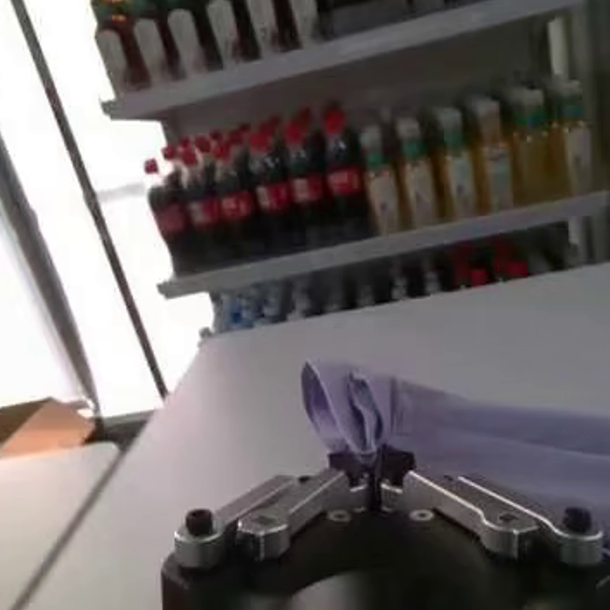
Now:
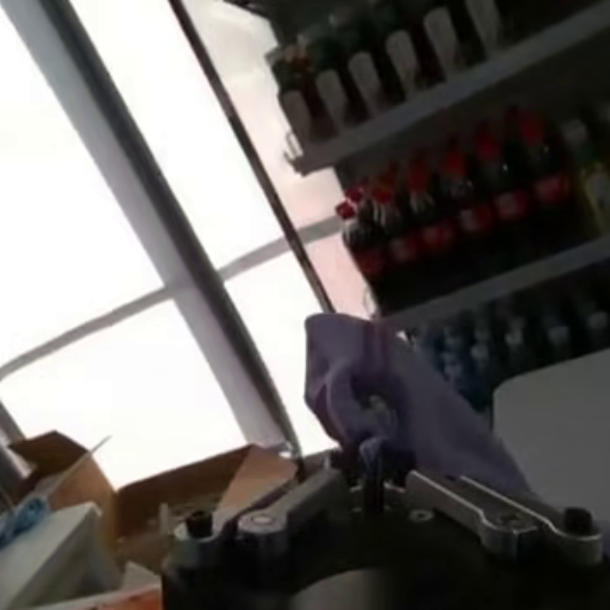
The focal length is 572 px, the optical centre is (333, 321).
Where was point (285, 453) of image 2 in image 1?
[85, 411]
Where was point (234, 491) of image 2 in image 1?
[16, 442]
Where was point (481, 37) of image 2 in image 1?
[297, 25]
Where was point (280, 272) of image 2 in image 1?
hidden
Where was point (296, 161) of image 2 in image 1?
[109, 106]
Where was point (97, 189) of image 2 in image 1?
out of view
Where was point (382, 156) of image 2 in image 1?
[210, 123]
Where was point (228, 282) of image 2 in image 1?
[44, 223]
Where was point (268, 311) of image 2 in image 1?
[84, 261]
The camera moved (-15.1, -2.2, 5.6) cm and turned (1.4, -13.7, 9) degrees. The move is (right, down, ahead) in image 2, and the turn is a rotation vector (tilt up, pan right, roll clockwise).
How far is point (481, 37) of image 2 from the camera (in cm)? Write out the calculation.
Same point in image 1: (297, 25)
Lens distortion: small
With the camera's turn undone = (297, 25) rotated by (-1.4, 13.7, -9) degrees = (389, 40)
Shift in x = 389 - 481 = -92 px
Pixels from centre = 389 - 333 = 56 px
Depth = (focal length * move right - pixels from centre * move ahead) / shift = (572 * (-15.1) - 56 * 5.6) / (-92) = (-8637.2 - 313.6) / (-92) = -8950.8 / (-92) = 97.3 cm
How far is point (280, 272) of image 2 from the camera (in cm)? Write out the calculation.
Same point in image 1: hidden, so can't triangulate
Estimated depth ~ 190.4 cm
